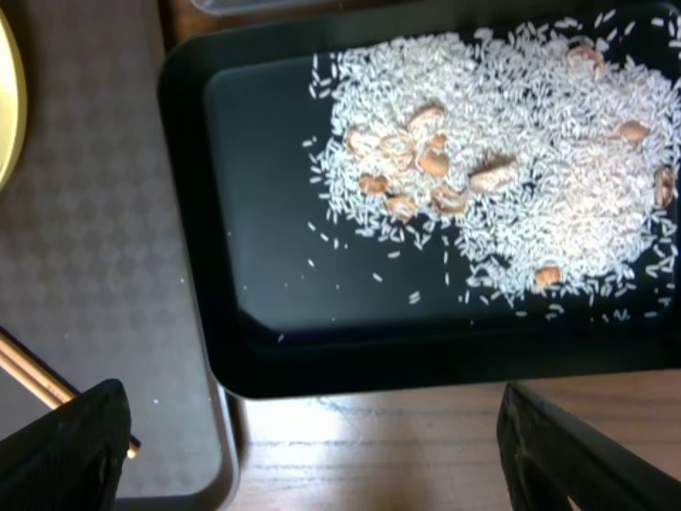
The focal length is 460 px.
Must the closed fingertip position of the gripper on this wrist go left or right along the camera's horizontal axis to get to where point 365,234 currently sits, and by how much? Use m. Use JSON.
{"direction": "right", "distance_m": 0.021}

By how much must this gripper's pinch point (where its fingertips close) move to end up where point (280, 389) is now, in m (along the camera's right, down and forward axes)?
(-0.027, 0.040, 0.158)

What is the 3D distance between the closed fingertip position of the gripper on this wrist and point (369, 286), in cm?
17.9

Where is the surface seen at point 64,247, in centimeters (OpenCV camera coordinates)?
(-16.9, -0.5, 27.0)

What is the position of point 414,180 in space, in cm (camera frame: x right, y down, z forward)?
(4.0, -4.1, 25.5)

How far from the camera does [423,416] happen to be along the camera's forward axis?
0.966 ft

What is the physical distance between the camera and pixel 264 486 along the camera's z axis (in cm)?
31.0

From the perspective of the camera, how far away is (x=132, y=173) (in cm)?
25.8

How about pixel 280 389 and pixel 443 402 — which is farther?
pixel 443 402

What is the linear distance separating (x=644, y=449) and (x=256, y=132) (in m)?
0.304

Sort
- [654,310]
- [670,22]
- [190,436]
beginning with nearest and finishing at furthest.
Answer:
[670,22] → [654,310] → [190,436]

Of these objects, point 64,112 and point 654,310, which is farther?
point 654,310

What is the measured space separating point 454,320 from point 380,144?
0.111m

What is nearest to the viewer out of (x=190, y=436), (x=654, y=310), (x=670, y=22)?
(x=670, y=22)

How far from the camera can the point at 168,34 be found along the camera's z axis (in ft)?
0.790

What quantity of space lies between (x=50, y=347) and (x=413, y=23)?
0.290 meters

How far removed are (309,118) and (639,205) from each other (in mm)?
183

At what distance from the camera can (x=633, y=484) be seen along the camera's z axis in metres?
0.063

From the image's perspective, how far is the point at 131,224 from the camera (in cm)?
26.5

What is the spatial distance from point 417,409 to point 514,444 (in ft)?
0.670

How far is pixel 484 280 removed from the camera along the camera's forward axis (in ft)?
0.882

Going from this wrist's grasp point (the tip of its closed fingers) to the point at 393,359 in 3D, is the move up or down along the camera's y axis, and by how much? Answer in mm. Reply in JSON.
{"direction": "down", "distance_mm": 26}

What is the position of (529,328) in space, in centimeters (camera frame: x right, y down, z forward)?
(11.0, 4.2, 27.6)

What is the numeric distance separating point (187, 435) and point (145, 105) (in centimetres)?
20.8

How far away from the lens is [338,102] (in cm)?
24.7

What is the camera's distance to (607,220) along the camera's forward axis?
0.850ft

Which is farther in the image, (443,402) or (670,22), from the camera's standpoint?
(443,402)
